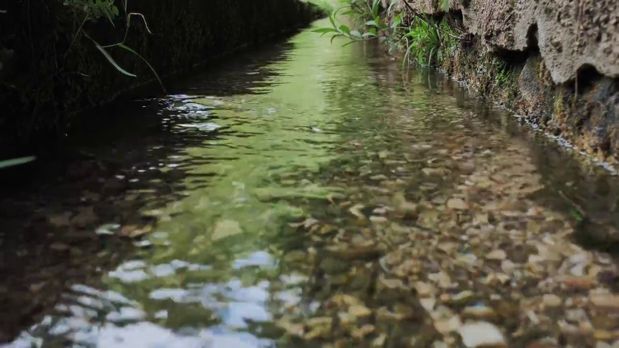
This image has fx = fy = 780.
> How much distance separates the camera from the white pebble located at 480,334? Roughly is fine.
70 cm
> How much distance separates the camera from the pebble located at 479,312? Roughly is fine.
73 cm
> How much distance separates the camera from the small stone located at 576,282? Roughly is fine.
78 cm
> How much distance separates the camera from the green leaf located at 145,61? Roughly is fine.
134 cm
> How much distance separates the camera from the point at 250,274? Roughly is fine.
79 cm
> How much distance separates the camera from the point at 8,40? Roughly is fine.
114 cm
